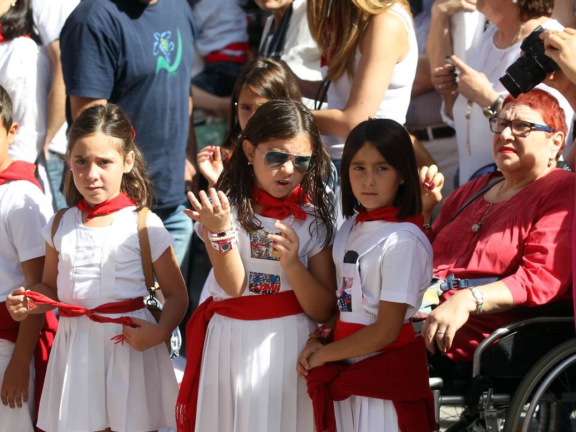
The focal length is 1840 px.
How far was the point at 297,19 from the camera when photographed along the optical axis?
8.27m

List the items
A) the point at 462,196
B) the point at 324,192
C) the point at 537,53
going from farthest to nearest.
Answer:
the point at 462,196, the point at 324,192, the point at 537,53

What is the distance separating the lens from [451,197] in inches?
294

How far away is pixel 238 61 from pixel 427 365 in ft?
18.7

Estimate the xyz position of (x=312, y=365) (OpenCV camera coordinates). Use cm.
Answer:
(7, 45, 554)

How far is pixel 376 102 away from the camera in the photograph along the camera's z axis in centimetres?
668

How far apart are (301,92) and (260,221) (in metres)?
2.10

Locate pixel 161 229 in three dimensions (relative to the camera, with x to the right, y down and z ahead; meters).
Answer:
(-0.44, 0.04, 6.32)

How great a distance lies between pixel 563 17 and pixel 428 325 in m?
2.68

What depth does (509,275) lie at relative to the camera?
21.5 feet

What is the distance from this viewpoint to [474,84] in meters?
7.46

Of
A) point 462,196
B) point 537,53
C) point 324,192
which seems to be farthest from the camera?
point 462,196

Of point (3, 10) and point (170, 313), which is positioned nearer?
point (170, 313)

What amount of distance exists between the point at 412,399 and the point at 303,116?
1014mm

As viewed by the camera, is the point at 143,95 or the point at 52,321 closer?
the point at 52,321

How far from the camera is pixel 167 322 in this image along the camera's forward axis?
6.10 metres

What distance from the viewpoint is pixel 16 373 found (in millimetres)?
6394

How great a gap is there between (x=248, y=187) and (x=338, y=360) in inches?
27.8

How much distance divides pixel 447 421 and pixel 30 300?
10.3 feet

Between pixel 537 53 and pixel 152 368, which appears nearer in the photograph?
pixel 537 53

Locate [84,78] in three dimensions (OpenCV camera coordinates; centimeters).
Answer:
(-89, -60, 802)

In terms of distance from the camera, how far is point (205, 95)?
11.0 metres

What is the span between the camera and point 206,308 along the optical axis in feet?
19.6
